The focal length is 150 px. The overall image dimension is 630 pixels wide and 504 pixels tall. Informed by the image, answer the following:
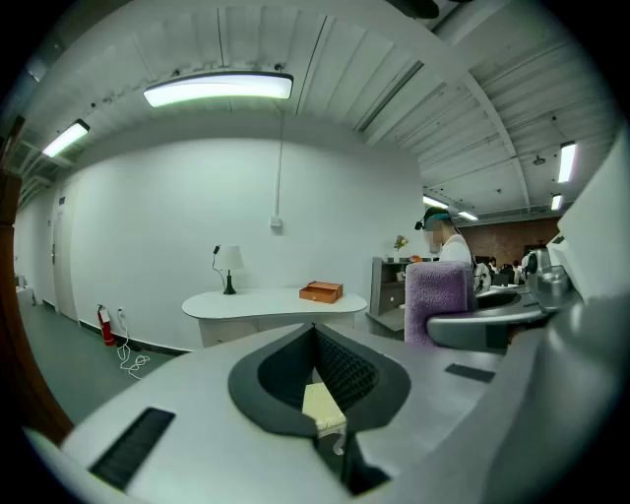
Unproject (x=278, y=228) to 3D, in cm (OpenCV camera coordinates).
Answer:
(-30.8, -20.5, 127.7)

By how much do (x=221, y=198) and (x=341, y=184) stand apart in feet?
3.726

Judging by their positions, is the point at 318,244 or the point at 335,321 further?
the point at 318,244

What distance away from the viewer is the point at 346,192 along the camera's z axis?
1.428 m

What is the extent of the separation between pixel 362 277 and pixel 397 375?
1531 mm

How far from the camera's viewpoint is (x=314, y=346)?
10.1cm

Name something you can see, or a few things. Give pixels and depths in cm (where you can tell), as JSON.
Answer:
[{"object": "white table", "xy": [277, 304], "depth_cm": 88.5}, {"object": "orange box", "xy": [321, 291]}, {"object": "cloth", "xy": [437, 298], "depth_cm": 10.8}]

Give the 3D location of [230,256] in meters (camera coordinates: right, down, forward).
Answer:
(-0.583, 0.030, 0.976)

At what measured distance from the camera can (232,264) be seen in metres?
0.979

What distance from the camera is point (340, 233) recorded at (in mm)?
1416

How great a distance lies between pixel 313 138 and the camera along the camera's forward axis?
134.4cm

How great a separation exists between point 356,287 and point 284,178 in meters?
1.280

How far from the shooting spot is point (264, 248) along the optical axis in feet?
4.103

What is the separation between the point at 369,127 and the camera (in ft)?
4.551

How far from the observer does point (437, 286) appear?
0.108 meters

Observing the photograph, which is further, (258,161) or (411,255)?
(411,255)

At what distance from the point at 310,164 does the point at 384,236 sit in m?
1.083

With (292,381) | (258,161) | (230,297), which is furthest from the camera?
(258,161)
